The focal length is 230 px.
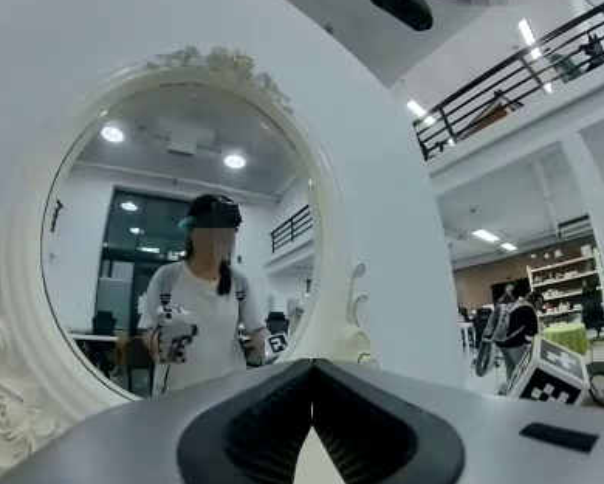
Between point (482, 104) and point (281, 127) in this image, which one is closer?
point (281, 127)

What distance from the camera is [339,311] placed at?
1.312ft

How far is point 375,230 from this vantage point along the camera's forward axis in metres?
0.53

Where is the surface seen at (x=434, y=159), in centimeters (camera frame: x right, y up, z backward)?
(173.1, 109.2, -271.3)

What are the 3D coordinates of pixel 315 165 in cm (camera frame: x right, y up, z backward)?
(2.7, 16.1, -47.6)

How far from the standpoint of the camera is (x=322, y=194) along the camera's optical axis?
47.5 centimetres

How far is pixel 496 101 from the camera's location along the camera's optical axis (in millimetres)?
2281

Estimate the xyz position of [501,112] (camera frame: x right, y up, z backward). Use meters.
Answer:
(2.547, 1.674, -2.207)

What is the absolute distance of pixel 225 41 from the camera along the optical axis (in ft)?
1.47

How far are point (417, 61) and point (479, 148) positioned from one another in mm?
2409

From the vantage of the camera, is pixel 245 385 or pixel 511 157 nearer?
pixel 245 385

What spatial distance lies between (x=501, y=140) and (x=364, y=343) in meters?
2.94

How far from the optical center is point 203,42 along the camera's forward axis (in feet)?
1.32

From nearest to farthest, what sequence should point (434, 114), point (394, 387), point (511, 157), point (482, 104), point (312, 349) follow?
point (394, 387), point (312, 349), point (511, 157), point (482, 104), point (434, 114)

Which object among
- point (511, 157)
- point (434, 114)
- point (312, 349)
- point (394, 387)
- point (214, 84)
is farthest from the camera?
point (434, 114)

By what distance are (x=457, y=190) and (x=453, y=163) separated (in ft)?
1.14

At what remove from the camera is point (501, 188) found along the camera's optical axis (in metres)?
2.54

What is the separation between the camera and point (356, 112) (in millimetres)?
693

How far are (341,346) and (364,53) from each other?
15.446 ft

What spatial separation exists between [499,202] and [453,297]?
3.40 metres

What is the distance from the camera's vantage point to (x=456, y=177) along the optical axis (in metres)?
2.49

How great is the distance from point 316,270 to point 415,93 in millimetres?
5094
